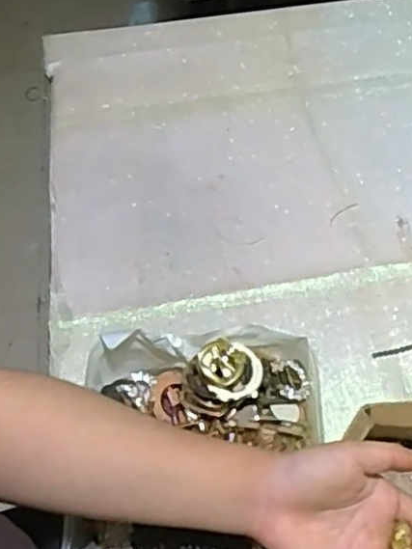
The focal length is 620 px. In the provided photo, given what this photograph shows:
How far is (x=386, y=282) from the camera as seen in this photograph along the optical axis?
25.19 inches

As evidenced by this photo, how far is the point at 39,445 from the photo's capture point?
38.3 cm

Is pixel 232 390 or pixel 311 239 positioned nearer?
pixel 232 390

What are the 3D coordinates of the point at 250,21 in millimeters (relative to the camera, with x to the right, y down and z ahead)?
(61, -345, 819)

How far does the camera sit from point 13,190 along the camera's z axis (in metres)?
1.584

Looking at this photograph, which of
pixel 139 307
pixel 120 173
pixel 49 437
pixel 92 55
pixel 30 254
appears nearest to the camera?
pixel 49 437

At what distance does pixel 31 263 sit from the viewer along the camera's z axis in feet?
5.012

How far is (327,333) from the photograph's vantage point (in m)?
0.610

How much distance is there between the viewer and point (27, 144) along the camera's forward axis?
1661mm

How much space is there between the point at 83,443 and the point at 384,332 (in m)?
0.328

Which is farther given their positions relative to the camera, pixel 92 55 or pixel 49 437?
pixel 92 55

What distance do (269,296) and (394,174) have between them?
0.212 meters

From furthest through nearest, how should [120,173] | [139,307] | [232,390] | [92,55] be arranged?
[92,55] > [120,173] > [139,307] > [232,390]

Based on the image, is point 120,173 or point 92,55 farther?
point 92,55

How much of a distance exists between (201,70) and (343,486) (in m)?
0.545

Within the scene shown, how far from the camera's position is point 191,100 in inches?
30.20

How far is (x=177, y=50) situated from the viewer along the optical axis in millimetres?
796

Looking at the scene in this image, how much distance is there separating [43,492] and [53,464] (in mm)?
19

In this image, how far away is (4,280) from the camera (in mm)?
1514

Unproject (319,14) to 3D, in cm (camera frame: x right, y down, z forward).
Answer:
(15.7, -35.6, 82.3)

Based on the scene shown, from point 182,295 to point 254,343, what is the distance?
125 mm

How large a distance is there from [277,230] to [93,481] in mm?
357

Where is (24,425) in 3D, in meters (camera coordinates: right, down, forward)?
(-0.108, 0.088, 0.382)
